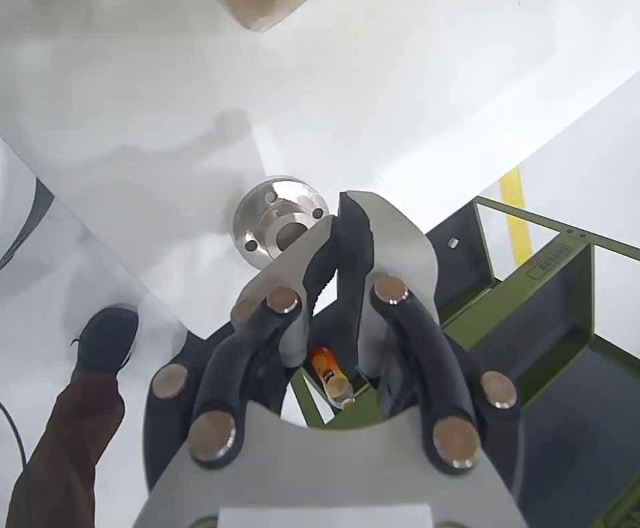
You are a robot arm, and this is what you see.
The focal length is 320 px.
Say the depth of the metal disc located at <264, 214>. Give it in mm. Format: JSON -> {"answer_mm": 177}
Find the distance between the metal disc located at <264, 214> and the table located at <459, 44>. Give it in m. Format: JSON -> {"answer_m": 0.166}
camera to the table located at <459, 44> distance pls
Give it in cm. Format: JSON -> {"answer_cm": 18.3}
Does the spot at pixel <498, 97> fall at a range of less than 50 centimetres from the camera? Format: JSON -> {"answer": true}
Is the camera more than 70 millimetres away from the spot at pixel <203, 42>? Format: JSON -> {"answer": true}
